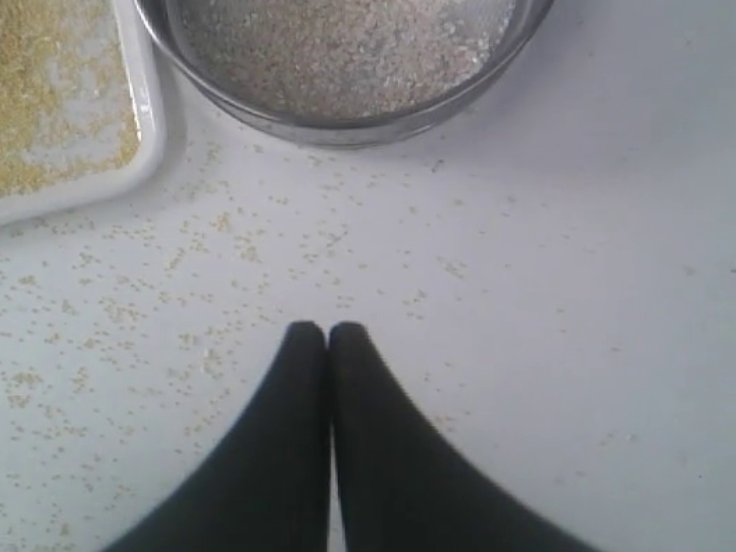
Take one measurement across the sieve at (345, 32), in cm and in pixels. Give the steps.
Actual size ≈ 16.7 cm
Edges: (151, 32), (534, 32)
Size in pixels = 534 - 151 = 383 px
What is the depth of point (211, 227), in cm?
33.7
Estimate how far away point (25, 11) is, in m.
0.37
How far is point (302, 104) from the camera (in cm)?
33.9
